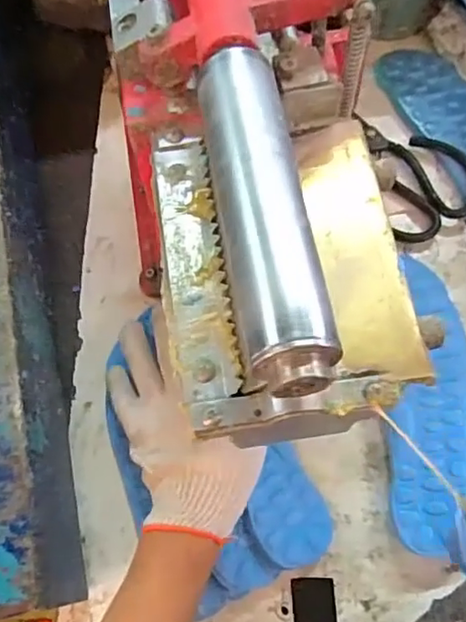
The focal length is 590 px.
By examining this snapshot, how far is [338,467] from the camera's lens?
46.1 centimetres

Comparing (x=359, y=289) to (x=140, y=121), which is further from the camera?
(x=140, y=121)

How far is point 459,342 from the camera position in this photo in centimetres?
47.9

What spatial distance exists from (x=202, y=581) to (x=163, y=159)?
0.868 feet

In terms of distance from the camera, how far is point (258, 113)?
0.283m

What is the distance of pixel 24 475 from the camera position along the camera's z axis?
1.179ft

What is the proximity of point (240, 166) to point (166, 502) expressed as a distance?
24.1 cm

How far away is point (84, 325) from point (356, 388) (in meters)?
0.315

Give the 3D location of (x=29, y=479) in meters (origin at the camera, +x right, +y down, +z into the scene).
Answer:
(-0.128, 0.106, 0.361)

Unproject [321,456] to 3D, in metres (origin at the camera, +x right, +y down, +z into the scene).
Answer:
(0.071, 0.117, 0.461)

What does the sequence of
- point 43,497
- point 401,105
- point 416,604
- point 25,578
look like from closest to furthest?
1. point 25,578
2. point 43,497
3. point 416,604
4. point 401,105

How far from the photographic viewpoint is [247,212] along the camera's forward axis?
0.262 m

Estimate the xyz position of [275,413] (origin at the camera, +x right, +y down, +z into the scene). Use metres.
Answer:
(0.020, 0.048, 0.271)

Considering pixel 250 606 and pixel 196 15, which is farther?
pixel 250 606

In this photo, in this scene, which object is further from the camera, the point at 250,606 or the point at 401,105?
the point at 401,105

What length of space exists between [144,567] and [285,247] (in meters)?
0.237

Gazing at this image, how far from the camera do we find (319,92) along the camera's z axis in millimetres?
323

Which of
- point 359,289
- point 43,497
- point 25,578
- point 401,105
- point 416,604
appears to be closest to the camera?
point 359,289

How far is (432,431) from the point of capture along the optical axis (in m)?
0.436

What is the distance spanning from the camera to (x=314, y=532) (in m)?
0.431

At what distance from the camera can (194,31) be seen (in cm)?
31.7

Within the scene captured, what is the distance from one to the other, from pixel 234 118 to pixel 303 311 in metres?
0.104

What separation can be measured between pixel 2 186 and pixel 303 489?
0.328 m
